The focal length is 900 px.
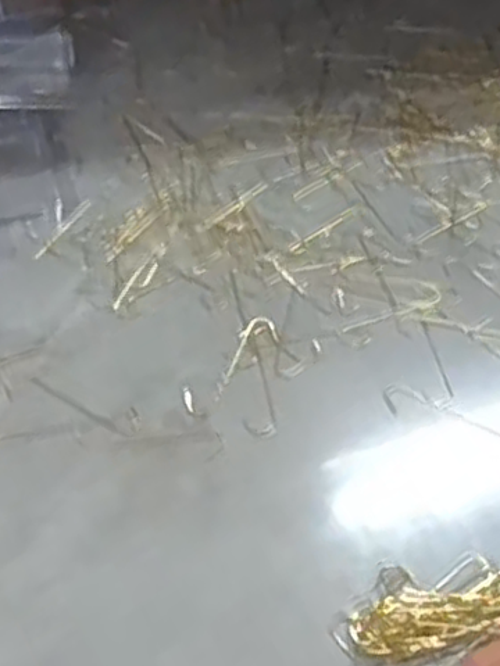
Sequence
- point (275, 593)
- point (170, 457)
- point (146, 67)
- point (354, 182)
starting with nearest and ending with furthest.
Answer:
point (275, 593) < point (170, 457) < point (354, 182) < point (146, 67)

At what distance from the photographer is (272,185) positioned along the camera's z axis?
1.687 ft

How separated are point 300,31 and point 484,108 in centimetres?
15.0

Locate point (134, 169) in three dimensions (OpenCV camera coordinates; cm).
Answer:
(-6.6, -9.4, 52.0)

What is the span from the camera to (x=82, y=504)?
37.3 centimetres

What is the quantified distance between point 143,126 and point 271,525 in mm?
279

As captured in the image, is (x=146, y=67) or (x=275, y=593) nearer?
(x=275, y=593)

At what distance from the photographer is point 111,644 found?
33.5 cm

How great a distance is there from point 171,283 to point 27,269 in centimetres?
7.3

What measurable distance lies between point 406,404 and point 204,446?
9.4 cm

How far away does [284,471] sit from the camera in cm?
39.2

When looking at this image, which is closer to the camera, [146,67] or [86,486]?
[86,486]

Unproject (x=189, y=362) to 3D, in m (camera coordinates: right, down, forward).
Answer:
(-0.028, 0.014, 0.426)

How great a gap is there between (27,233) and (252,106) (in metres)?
0.17

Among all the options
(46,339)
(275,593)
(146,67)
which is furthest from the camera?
(146,67)

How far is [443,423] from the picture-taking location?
0.41 metres

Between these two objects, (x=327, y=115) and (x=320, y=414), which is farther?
(x=327, y=115)

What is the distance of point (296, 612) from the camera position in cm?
34.8

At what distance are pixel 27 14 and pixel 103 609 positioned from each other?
401mm

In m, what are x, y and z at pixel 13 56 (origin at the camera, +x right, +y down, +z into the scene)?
(-0.147, -0.173, 0.565)

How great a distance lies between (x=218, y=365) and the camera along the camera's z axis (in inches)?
16.74

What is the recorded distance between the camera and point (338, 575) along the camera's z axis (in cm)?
35.8

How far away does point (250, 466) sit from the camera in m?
0.39
